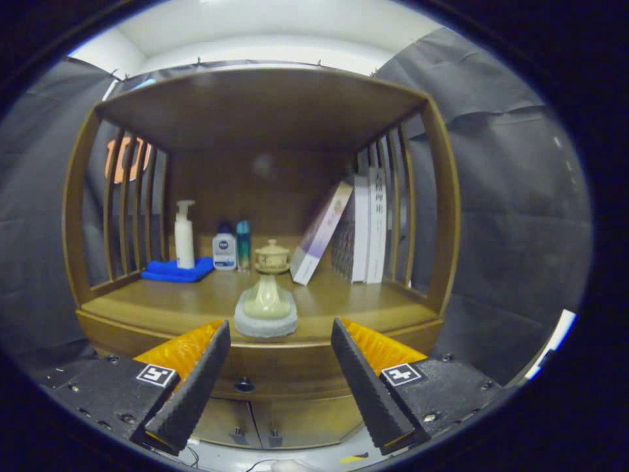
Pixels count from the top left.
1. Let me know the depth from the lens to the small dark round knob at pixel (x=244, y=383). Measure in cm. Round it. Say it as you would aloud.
Eighteen centimetres
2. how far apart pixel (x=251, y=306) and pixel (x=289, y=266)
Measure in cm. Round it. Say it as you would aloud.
Twenty-nine centimetres
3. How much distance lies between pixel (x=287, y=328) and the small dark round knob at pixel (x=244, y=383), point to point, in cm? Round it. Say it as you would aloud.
Eleven centimetres
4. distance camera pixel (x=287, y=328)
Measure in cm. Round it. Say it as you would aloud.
Twenty-one centimetres
